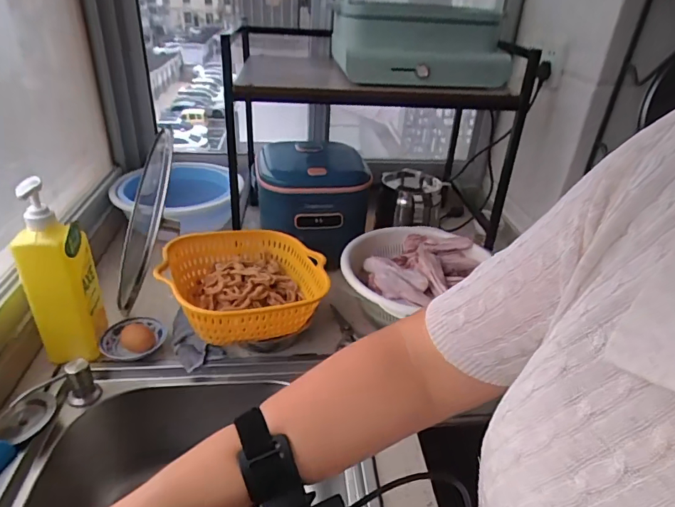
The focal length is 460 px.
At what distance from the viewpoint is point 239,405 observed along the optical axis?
73.6 cm

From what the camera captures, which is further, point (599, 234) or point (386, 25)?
point (386, 25)

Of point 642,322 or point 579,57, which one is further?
point 579,57

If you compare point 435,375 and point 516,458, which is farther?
point 435,375

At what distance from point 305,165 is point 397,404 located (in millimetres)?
738

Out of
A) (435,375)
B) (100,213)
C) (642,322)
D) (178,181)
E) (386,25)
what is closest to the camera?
(642,322)

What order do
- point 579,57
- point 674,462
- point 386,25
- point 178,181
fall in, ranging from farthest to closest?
point 178,181
point 579,57
point 386,25
point 674,462

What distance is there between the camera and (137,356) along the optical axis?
2.290 ft

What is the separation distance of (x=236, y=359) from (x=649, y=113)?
81.3 centimetres

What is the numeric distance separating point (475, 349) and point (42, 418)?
0.567m

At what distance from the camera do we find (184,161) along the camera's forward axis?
1161 mm

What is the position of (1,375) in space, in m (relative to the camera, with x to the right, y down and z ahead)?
(-0.460, 0.167, 0.631)

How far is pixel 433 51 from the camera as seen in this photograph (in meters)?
0.793

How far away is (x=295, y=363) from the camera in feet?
2.366

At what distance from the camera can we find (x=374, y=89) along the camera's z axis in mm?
806

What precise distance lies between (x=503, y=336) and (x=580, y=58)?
83.3 centimetres

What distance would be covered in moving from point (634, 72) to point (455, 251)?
42.2 centimetres

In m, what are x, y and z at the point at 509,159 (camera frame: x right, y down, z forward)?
(0.329, -0.180, 0.880)

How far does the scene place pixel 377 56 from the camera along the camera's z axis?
787mm

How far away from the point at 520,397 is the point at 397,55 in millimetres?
688

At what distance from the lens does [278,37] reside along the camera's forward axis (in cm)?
101.4

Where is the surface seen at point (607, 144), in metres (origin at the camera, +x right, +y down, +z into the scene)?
(0.504, -0.203, 0.859)

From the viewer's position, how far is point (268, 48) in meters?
1.019
